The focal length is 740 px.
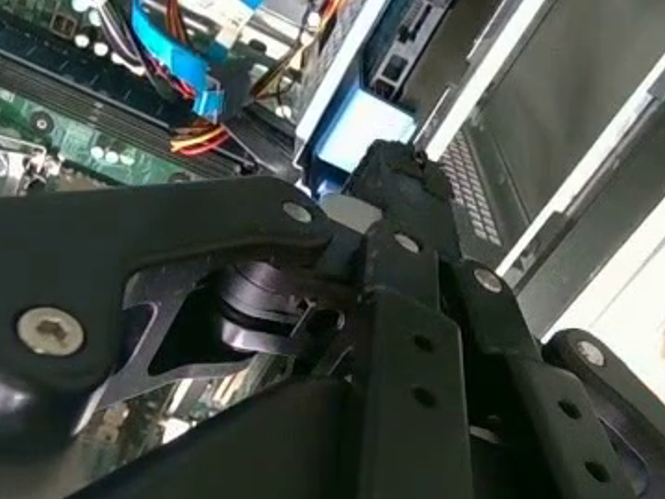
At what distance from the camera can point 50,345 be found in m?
0.070

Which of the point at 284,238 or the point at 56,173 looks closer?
the point at 284,238

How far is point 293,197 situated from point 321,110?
0.395 ft

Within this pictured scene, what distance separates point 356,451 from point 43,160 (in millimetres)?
353

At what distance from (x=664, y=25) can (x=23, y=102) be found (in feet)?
0.975

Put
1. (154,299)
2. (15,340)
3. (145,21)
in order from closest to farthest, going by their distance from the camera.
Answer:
(15,340) < (154,299) < (145,21)

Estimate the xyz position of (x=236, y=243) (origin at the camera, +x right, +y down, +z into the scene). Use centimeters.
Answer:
(-1.3, -0.1, 10.0)

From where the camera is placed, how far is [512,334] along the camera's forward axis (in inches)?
4.51

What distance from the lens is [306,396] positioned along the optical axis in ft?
0.279

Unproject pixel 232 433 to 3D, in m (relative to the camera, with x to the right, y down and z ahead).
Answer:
(-0.010, 0.018, 0.075)

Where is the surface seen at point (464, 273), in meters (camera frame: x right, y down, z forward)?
(0.023, 0.004, 0.129)

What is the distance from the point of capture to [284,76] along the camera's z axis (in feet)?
1.028

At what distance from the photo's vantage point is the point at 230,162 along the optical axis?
0.381 metres

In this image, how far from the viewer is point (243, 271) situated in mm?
108

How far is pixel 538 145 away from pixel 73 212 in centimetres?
25.0

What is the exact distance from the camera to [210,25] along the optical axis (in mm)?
311

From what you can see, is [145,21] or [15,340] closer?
[15,340]

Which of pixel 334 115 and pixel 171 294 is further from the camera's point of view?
pixel 334 115

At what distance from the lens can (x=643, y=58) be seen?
0.249 m

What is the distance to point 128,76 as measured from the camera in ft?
1.153

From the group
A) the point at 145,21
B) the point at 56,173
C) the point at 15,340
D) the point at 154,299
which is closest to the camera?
the point at 15,340

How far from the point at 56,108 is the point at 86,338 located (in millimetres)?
323

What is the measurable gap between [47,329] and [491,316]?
7.0 centimetres
